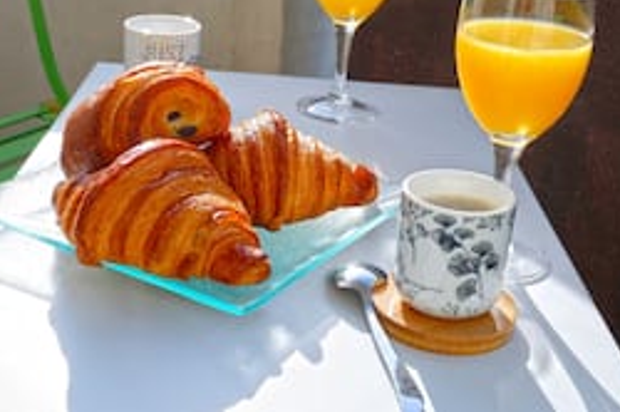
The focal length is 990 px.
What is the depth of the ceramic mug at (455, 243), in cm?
60.5
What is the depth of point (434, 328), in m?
0.617
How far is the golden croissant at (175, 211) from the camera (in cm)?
59.8
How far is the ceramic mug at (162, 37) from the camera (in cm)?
94.8
